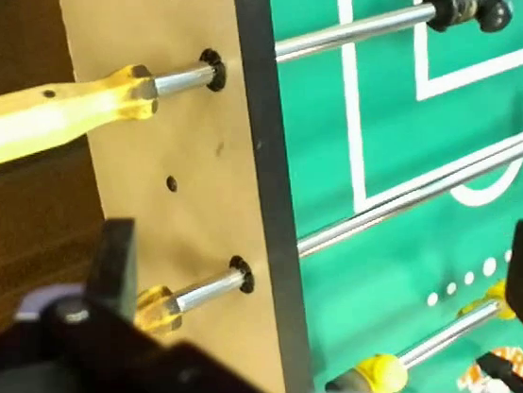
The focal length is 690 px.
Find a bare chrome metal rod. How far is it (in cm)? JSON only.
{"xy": [394, 21], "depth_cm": 53.5}
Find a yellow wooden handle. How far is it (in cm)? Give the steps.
Position in the image: (3, 128)
Opposite edges: (41, 86), (56, 144)
Size in the image = sqrt((56 - 41)^2 + (144 - 86)^2) = 60 px
True size: about 3.4 cm
Distance from the camera = focal length * true size / size in the image = 690 * 3.4 / 60 = 39.1 cm
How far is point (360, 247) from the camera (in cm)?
68.7
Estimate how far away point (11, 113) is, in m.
0.368
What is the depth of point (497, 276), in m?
0.819
